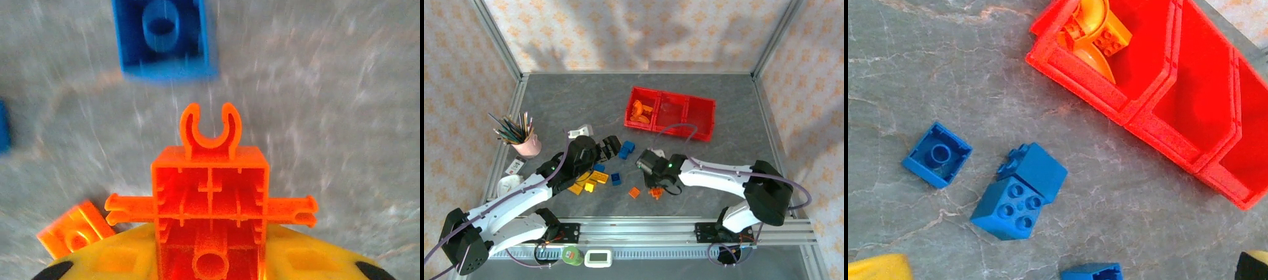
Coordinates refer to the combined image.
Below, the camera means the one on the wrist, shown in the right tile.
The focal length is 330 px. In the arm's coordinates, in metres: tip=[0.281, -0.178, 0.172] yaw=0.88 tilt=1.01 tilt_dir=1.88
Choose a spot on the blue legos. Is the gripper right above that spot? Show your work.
Blue legos: at (1019, 192)
Spot straight below the gripper: (911, 268)
Gap right in the picture: about 0.054 m
Gap up in the picture: about 0.050 m
Picture right, in the arm's axes = (cos(yaw), sin(yaw)) = (cos(0.88), sin(0.88)) = (0.637, 0.771)
Picture up, in the arm's axes = (-sin(yaw), cos(yaw)) = (-0.771, 0.637)
Move = gap right * picture right + gap up * picture up = 0.054 * (0.637, 0.771) + 0.050 * (-0.771, 0.637) = (-0.004, 0.073) m
Goal = tip + move = (0.281, -0.178) + (-0.004, 0.073) = (0.277, -0.105) m
Distance to move = sqrt((-0.004)^2 + 0.073^2) = 0.073 m
Lined up (within 0.02 m)? 0.073 >= 0.02, so no
